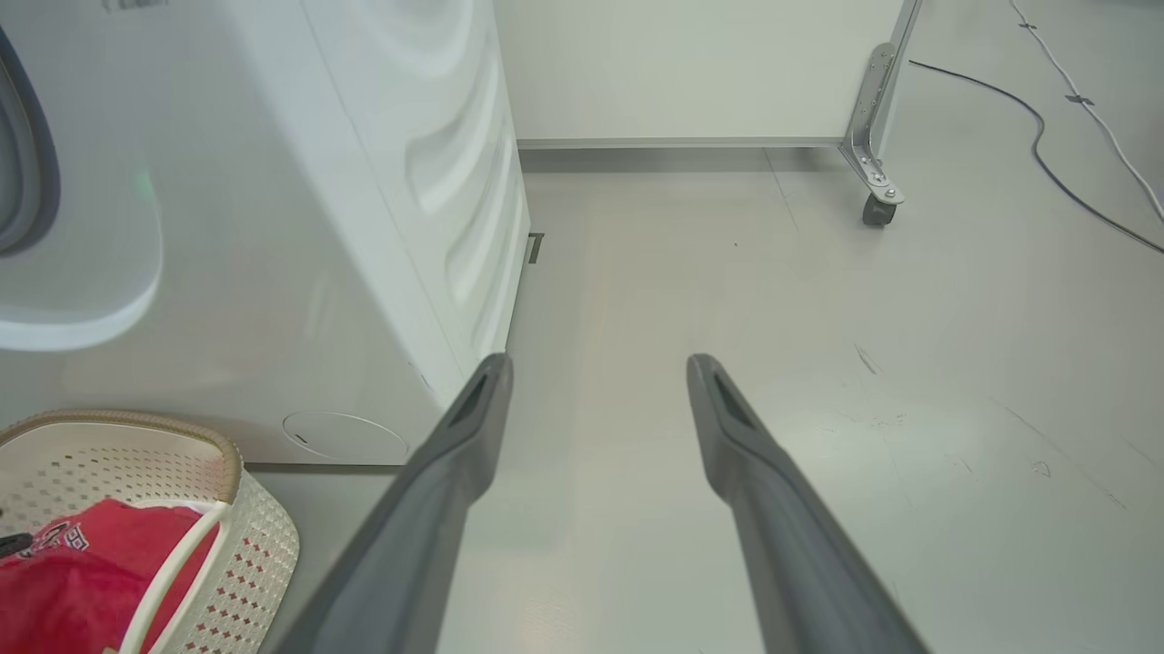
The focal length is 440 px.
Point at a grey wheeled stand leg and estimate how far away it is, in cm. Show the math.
Pixel: (883, 203)
Edge pixels: (867, 67), (874, 225)
Apparent size = √((874 − 867)² + (225 − 67)²) = 158 px
Actual size ≈ 27.5 cm
Distance = focal length × actual size / apparent size = 440 × 27.5 / 158 = 76.6 cm
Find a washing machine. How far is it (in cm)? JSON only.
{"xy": [265, 214], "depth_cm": 24.6}
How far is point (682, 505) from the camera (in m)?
0.470
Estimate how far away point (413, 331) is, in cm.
33.6
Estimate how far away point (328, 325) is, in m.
0.314
